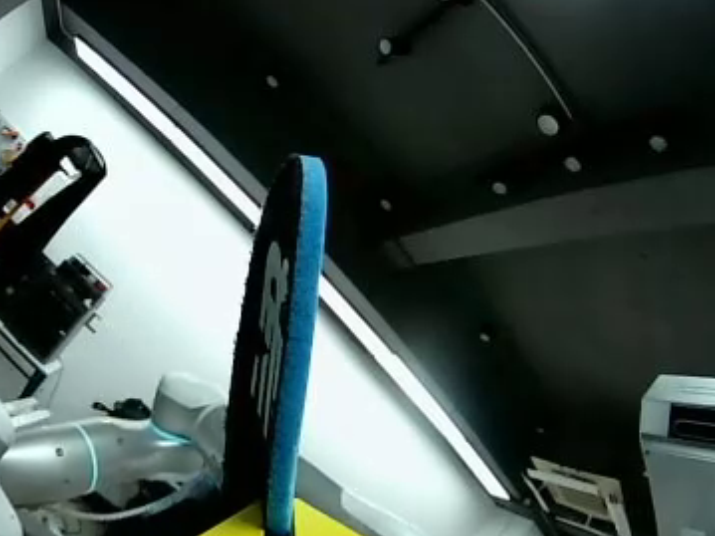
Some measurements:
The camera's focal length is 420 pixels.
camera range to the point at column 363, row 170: 335 centimeters
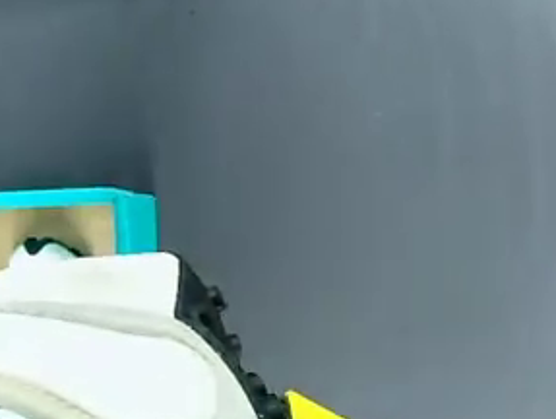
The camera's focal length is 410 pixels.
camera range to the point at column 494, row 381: 44 centimeters
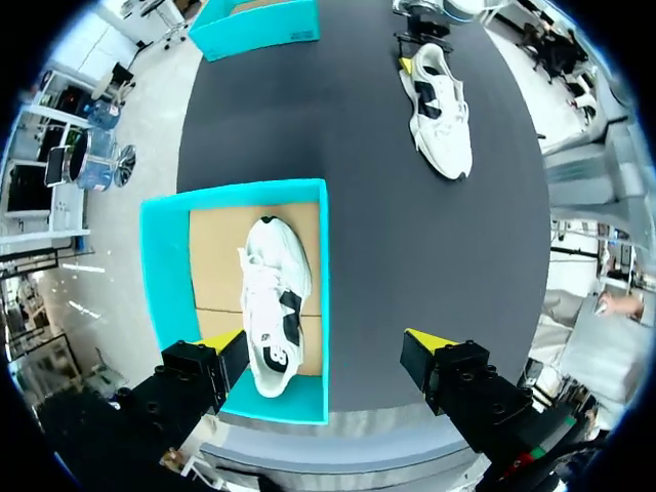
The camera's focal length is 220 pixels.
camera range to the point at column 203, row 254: 39 centimeters
